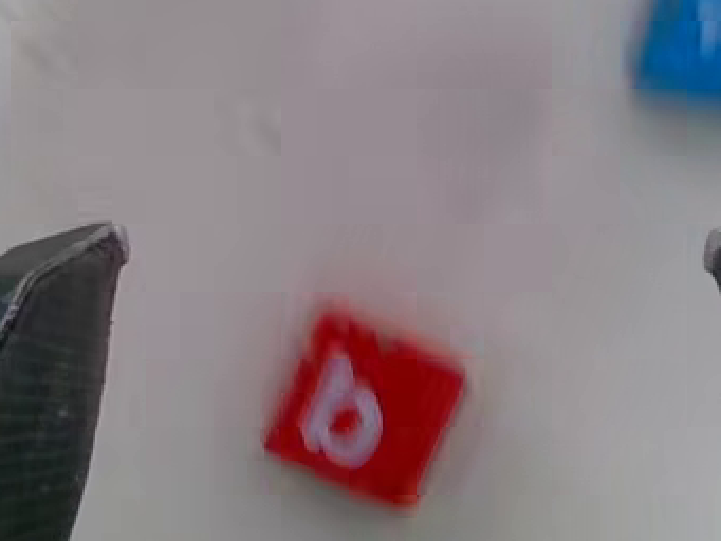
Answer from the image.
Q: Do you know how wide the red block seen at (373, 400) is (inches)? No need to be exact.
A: 1 in
